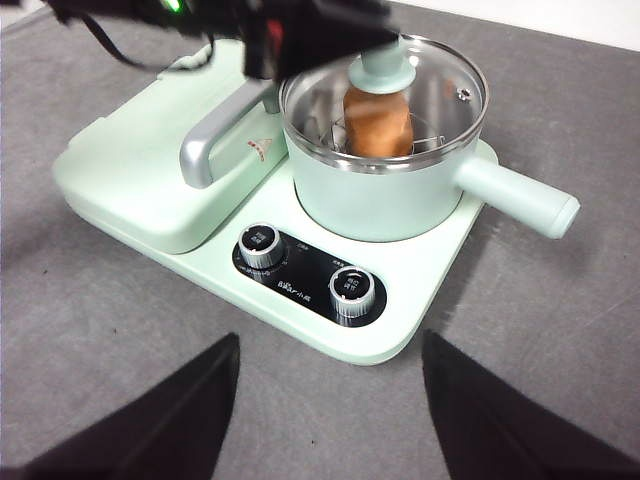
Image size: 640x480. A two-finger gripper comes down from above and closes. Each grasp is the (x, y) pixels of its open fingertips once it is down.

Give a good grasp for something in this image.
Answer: [[234, 225], [296, 274]]

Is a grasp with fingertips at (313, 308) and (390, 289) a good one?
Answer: Yes

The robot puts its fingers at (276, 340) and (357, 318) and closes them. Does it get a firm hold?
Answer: No

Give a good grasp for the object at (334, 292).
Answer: [[315, 295], [389, 294]]

